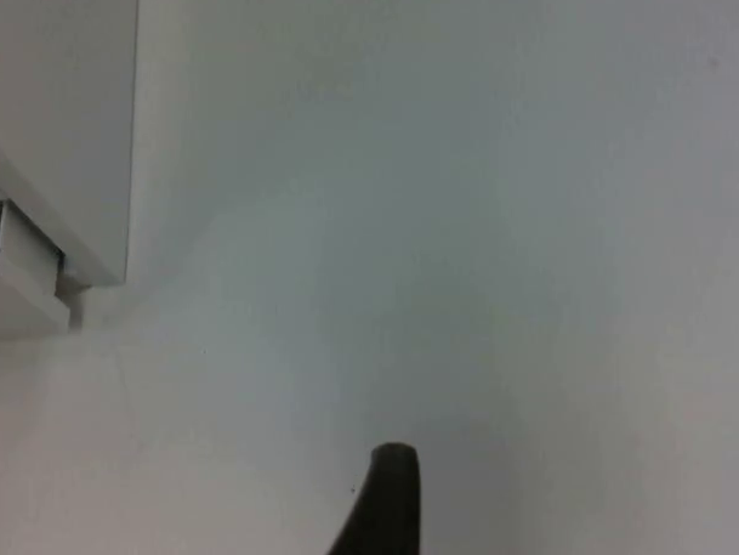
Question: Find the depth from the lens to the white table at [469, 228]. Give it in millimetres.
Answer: 420

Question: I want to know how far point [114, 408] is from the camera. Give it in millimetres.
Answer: 388

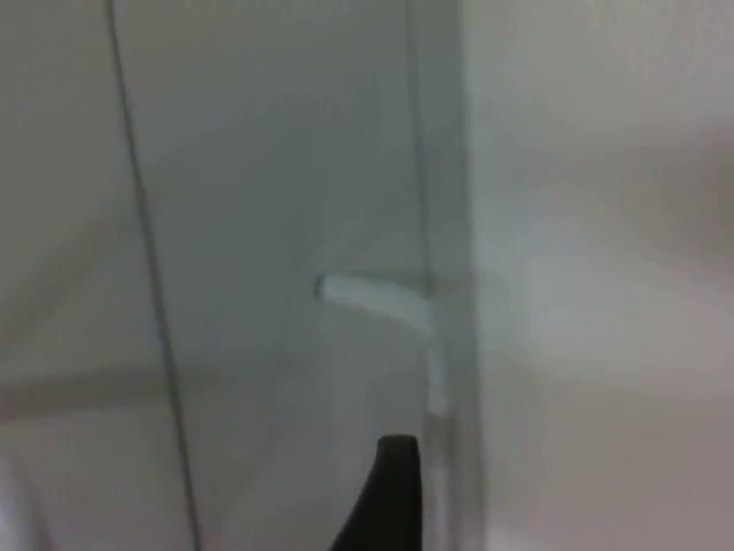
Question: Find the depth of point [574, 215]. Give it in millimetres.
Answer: 167

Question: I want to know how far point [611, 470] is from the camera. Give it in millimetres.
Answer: 175

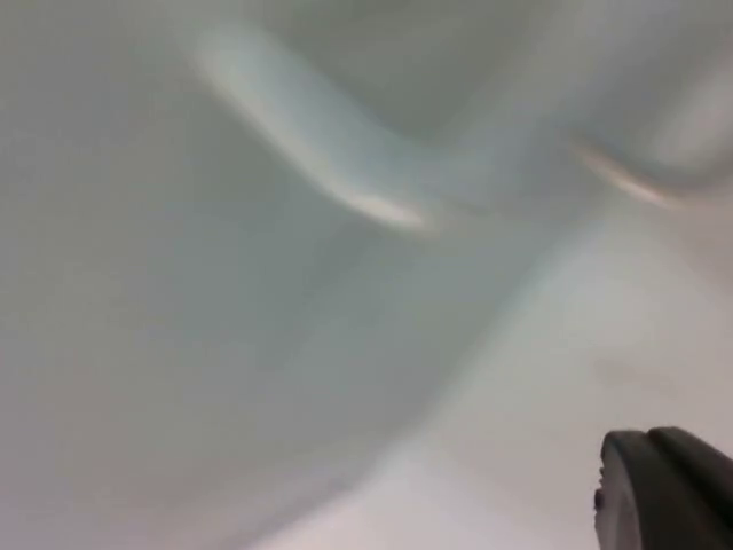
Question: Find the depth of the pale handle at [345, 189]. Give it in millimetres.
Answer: 222

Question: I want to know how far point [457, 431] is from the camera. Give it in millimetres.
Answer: 205

